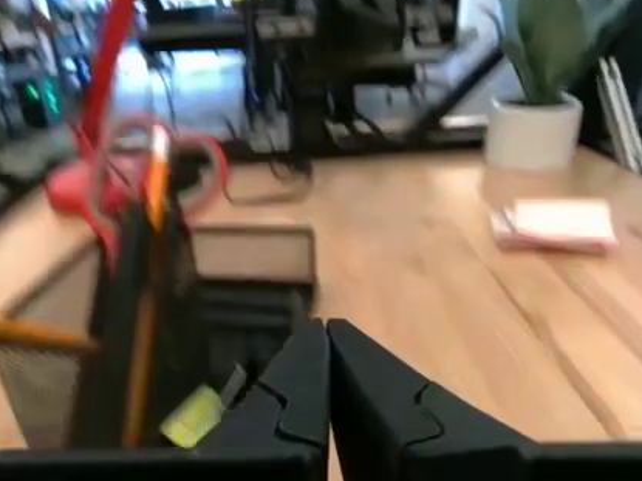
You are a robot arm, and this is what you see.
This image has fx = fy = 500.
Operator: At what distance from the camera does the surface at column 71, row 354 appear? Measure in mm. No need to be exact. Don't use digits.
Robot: Two hundred five millimetres
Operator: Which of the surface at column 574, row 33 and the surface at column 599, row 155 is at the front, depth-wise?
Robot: The surface at column 574, row 33
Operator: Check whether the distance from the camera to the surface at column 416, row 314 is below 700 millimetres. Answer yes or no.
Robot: Yes
